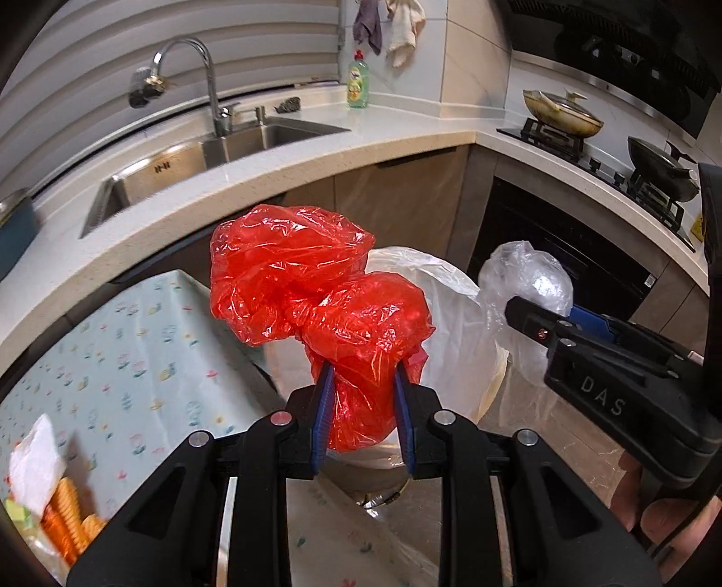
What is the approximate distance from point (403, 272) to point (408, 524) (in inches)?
31.34

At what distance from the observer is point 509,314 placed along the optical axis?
142 millimetres

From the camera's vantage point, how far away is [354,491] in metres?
0.376

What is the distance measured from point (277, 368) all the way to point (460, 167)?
779mm

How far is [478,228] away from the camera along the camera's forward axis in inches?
34.05

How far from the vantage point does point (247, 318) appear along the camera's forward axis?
4.69 inches

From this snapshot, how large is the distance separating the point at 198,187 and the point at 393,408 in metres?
0.392

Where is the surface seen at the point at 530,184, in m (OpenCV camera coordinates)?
(0.477, -0.309, 0.639)

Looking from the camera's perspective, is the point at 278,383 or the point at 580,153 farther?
the point at 580,153

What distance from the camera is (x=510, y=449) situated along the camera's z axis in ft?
0.205

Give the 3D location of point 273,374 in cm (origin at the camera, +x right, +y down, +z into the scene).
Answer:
(-7.8, 7.1, 23.0)

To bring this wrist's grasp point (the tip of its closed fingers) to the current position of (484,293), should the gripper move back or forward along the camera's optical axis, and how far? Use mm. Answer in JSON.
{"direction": "forward", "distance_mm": 33}

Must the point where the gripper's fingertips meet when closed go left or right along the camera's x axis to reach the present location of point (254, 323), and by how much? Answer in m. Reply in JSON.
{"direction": "left", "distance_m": 0.049}

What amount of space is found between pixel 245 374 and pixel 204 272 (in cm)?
21.6

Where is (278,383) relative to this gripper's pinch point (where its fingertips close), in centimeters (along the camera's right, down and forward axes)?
(-7.1, 4.3, 9.3)

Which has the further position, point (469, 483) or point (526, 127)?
point (526, 127)

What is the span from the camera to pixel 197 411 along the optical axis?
0.601ft

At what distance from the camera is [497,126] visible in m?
0.788

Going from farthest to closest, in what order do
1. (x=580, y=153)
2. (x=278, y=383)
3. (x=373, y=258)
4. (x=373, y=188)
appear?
(x=580, y=153), (x=373, y=188), (x=373, y=258), (x=278, y=383)

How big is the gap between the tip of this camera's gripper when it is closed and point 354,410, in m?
0.024

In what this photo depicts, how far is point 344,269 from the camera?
13.2 cm

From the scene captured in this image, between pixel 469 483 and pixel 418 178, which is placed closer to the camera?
pixel 469 483

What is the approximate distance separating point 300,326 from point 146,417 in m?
0.193

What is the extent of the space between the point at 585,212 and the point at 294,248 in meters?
0.782

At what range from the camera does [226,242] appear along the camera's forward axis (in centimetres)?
12.0

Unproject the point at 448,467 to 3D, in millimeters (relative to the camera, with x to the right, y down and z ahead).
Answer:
(22, 44, 58)

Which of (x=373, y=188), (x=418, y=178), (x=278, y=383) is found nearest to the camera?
(x=278, y=383)
